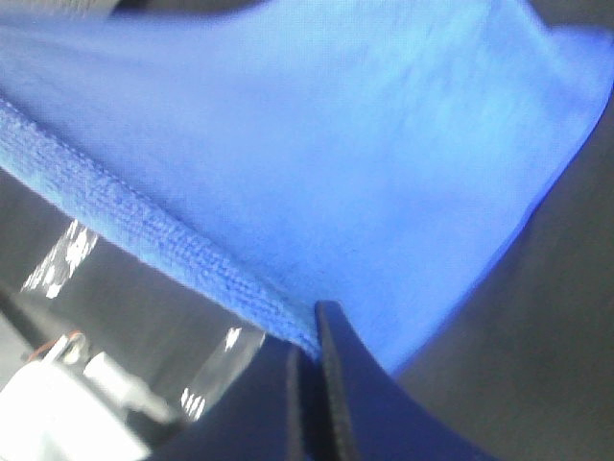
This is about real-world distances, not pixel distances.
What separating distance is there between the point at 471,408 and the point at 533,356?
0.07m

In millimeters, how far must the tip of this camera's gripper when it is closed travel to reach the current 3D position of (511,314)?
340

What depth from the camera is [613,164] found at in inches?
16.35

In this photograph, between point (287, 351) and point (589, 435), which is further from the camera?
point (589, 435)

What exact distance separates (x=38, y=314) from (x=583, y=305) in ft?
1.68

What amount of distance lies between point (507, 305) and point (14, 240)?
495 millimetres

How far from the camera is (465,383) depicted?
406 millimetres

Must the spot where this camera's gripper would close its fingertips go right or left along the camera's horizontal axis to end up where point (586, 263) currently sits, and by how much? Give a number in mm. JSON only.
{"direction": "right", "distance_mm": 233}

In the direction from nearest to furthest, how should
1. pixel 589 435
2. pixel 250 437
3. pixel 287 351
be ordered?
pixel 250 437, pixel 287 351, pixel 589 435

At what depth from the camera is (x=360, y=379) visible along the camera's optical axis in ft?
0.27

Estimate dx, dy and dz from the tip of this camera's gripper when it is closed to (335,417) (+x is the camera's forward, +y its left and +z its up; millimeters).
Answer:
(-47, -4, 0)

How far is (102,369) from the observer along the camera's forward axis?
0.47 m

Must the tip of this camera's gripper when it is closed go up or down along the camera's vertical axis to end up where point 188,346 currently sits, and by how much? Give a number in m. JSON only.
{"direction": "down", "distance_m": 0.094}

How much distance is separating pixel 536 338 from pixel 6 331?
20.13 inches

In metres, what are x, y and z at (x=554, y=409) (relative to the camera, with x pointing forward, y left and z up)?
(0.389, -0.199, -0.157)

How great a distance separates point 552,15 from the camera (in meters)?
0.45

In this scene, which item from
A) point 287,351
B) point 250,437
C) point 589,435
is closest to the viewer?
point 250,437

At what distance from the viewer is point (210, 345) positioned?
453 mm

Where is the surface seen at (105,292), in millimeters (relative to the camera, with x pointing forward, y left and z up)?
(483, 202, -79)

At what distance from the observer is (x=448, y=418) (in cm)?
40.4

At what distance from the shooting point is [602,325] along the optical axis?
39.4cm

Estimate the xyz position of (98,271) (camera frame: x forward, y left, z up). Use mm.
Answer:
(489, 211, -58)

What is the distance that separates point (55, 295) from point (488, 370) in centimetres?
42.2

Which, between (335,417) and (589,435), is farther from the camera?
(589,435)

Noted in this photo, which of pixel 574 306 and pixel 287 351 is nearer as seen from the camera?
pixel 287 351

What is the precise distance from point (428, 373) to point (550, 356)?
0.324ft

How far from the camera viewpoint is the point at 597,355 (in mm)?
391
